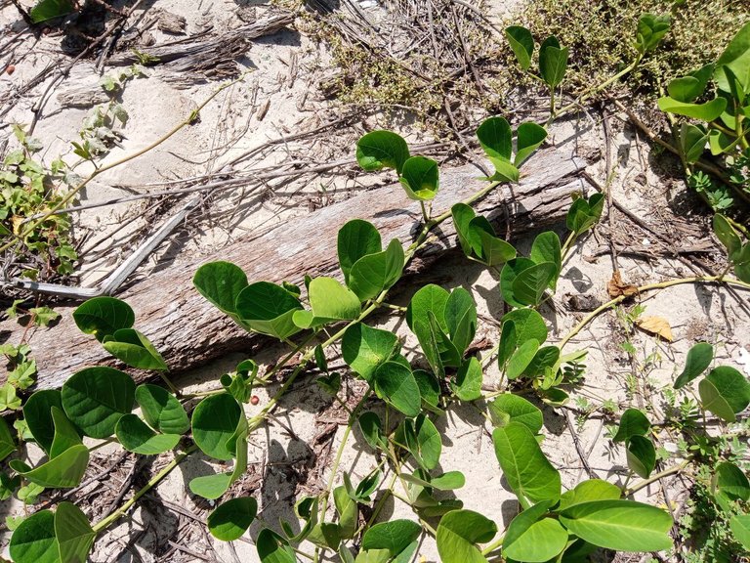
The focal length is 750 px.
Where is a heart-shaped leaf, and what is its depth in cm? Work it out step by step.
Position in the image: (98, 400)
Edges: (69, 418), (130, 378)
Size in pixels = sqrt((130 - 69)^2 + (418 - 378)^2) = 73 px
Physical size: about 5.8 cm
Distance from the camera = focal length * physical size / size in pixels = 750 * 5.8 / 73 = 59.6 cm
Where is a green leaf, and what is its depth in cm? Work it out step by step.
Position in the image: (619, 525)
Edges: (560, 517), (668, 531)
Size in pixels = sqrt((668 - 560)^2 + (531 - 517)^2) = 109 px
Physical size: about 7.6 cm
Distance from the camera = focal length * physical size / size in pixels = 750 * 7.6 / 109 = 52.3 cm
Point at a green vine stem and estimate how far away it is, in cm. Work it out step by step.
Position in the image: (143, 491)
Edges: (95, 532), (196, 446)
Size in pixels = sqrt((196 - 95)^2 + (532 - 446)^2) = 133 px
Physical size: about 11.1 cm
Distance from the camera = focal length * physical size / size in pixels = 750 * 11.1 / 133 = 62.6 cm
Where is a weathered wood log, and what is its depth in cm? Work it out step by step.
Position in the image: (296, 258)
Edges: (38, 360), (581, 164)
Size in pixels = sqrt((581 - 38)^2 + (360 - 164)^2) = 577 px
Physical size: about 54.0 cm
Distance from the camera = focal length * physical size / size in pixels = 750 * 54.0 / 577 = 70.2 cm
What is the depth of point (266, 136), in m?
0.831
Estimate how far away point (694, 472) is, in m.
0.654
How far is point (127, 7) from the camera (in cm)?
91.1
